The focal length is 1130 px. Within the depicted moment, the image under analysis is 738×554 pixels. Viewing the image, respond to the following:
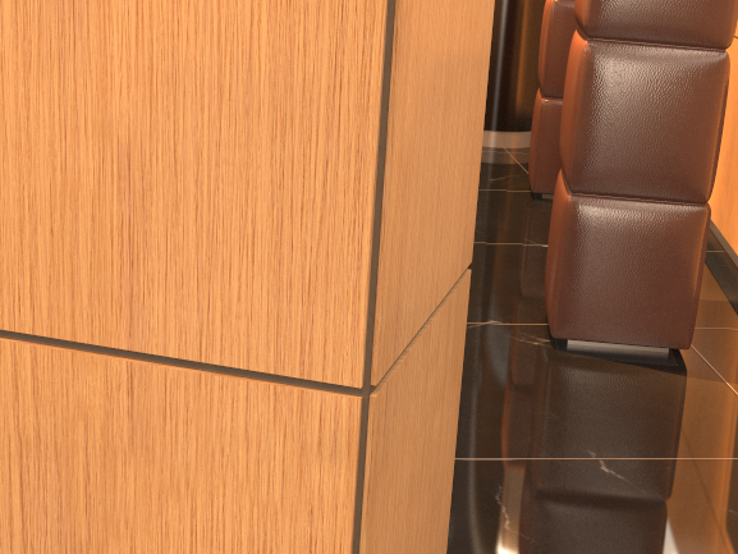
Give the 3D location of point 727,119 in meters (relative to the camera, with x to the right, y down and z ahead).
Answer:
(1.58, -0.69, 4.88)

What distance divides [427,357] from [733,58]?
4.14m

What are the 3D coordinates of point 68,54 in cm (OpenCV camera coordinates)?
(-24, -18, 94)

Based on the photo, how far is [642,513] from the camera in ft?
8.78

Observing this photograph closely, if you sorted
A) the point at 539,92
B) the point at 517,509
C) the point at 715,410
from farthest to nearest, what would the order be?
the point at 539,92 > the point at 715,410 > the point at 517,509

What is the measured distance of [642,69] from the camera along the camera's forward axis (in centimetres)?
337

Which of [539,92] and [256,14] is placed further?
[539,92]

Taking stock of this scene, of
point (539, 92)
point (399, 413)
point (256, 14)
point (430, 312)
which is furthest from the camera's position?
point (539, 92)

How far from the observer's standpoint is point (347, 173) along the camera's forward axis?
90cm

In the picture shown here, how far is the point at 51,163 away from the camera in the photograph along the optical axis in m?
0.97

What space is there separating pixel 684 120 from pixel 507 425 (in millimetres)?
1101

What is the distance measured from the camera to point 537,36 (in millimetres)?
6769

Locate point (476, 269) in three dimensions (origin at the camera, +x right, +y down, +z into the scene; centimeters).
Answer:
(43, -3, 447)

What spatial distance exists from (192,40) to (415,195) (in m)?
0.23

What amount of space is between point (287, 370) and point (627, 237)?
2.72m

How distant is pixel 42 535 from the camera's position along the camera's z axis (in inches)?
42.6

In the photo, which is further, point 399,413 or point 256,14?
point 399,413

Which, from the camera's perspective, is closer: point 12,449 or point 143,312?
point 143,312

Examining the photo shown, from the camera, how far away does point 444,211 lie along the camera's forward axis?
1.12 m

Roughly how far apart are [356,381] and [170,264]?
184 millimetres

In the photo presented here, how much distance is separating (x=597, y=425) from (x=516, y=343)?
24.6 inches

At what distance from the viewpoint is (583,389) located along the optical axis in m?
3.37

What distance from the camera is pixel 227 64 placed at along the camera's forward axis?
2.96 ft
